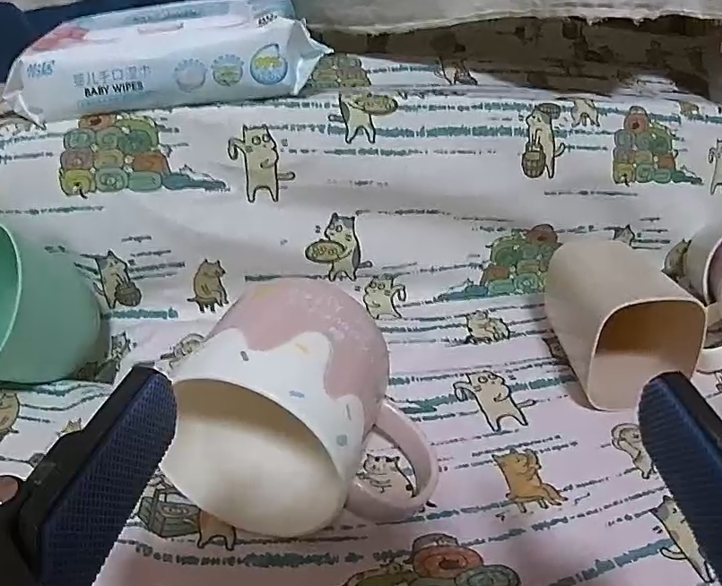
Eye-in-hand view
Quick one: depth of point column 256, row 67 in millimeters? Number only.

318

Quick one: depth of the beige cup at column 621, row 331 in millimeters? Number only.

318

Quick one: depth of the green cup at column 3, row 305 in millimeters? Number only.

303

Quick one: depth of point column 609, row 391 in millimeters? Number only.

296

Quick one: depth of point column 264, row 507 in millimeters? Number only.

215

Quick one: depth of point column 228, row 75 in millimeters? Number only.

317

